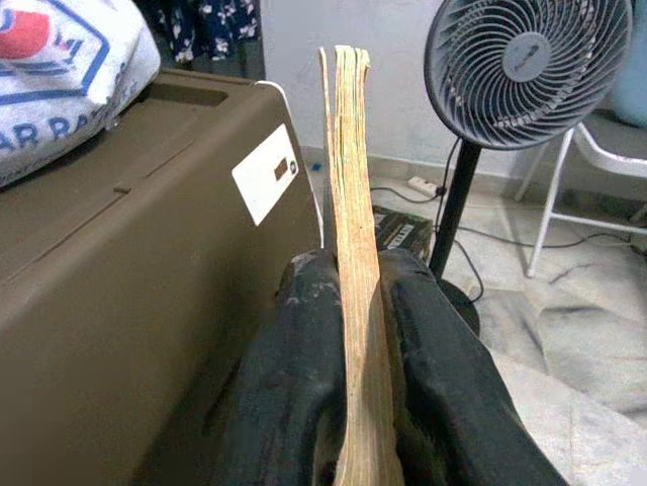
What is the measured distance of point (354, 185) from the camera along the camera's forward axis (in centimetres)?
10.8

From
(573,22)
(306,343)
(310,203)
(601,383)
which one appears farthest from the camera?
(601,383)

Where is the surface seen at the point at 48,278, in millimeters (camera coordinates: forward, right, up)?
(193, -131, -17)

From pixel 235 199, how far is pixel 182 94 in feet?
0.455

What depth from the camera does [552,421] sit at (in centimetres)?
84.5

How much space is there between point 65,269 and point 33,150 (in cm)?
11.5

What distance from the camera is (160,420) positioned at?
0.813 ft

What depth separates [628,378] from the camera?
91.8 centimetres

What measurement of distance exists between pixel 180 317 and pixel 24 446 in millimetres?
96

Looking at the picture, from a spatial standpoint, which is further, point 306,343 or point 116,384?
point 116,384

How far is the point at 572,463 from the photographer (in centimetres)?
79.0

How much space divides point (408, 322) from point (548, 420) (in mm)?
962

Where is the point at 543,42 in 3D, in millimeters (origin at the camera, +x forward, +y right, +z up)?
(528, 279, 259)

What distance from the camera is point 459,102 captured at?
0.581m

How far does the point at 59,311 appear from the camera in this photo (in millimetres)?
195

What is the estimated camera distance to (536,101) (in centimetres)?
57.0

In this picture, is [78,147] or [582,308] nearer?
[78,147]

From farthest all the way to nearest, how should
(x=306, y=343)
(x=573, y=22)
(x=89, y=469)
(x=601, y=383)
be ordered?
(x=601, y=383) → (x=573, y=22) → (x=89, y=469) → (x=306, y=343)

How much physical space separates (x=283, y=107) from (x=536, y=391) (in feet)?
2.748

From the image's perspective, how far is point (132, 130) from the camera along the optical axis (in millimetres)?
334

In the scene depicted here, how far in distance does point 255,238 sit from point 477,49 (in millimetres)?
421

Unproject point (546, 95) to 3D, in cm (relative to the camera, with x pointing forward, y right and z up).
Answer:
(56.2, 30.1, 20.2)

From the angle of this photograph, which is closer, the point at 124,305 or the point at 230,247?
the point at 124,305
